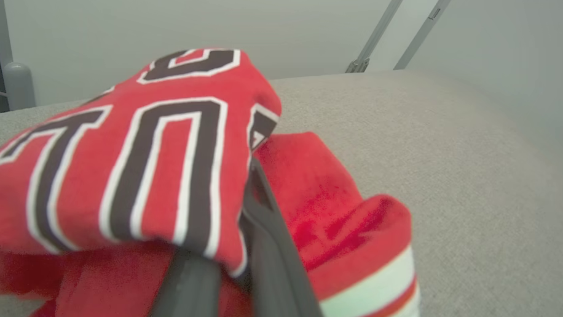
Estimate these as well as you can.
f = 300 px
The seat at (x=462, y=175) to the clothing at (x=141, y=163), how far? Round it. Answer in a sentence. The clothing at (x=141, y=163) lies at a distance from the seat at (x=462, y=175) of about 0.38 meters.
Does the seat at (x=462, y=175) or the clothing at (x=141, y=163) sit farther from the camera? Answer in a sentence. When the seat at (x=462, y=175) and the clothing at (x=141, y=163) are compared by camera distance, the farther is the seat.
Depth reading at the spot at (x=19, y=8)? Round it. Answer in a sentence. From the viewpoint of this photo, the spot at (x=19, y=8) is 0.37 meters away.
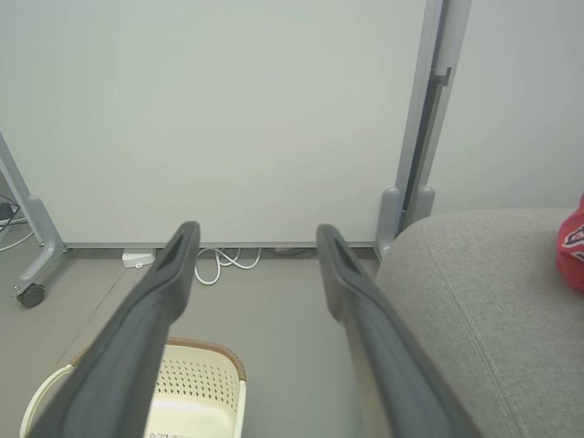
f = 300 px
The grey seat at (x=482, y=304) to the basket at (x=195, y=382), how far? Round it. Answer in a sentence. The basket at (x=195, y=382) lies at a distance from the grey seat at (x=482, y=304) of about 0.46 meters.
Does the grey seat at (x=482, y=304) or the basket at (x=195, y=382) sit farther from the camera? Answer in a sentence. When the grey seat at (x=482, y=304) and the basket at (x=195, y=382) are compared by camera distance, the farther is the basket.
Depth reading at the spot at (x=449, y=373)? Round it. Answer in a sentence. From the viewpoint of this photo, the spot at (x=449, y=373) is 0.28 meters away.
